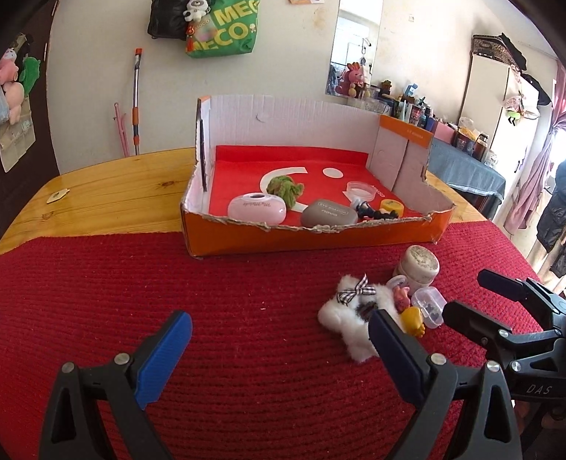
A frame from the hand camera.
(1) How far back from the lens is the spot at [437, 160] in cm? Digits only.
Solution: 78
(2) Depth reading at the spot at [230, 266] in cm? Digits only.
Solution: 17
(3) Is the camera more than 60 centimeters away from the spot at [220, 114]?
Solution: No.
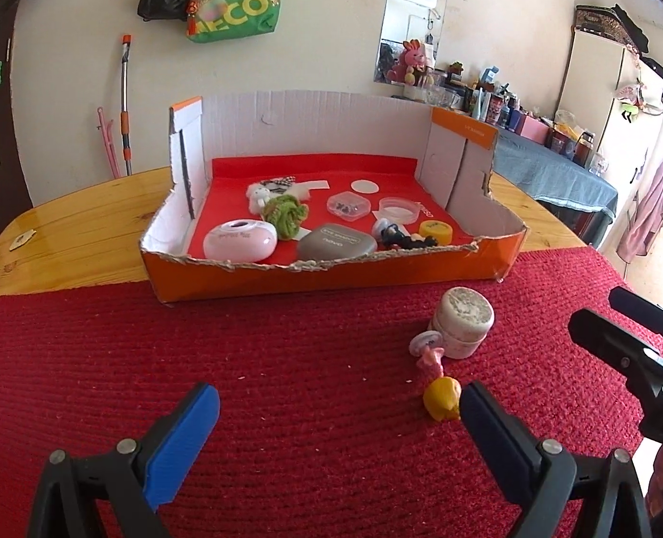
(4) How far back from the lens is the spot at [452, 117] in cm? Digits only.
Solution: 27
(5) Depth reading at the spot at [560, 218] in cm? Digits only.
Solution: 135
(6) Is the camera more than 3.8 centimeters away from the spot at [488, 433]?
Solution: Yes.
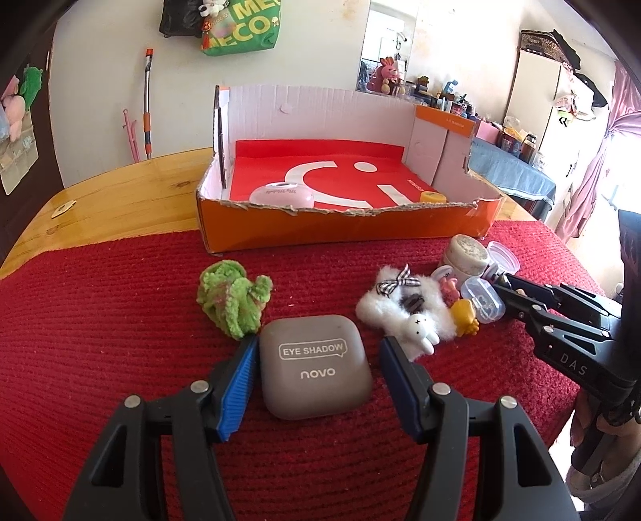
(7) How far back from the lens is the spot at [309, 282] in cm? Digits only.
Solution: 16
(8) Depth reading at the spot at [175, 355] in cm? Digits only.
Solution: 11
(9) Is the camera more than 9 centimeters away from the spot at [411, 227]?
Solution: Yes.
